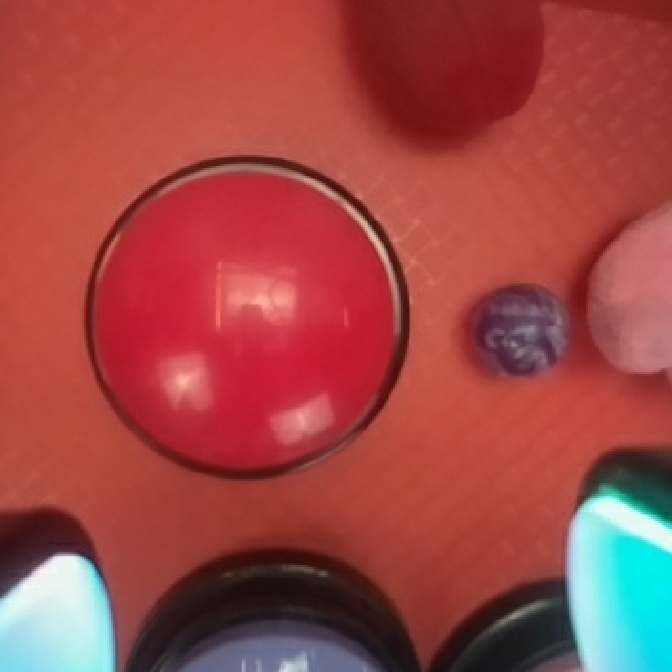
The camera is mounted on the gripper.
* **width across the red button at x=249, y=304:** 76 mm
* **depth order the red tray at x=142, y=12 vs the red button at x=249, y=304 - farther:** The red tray
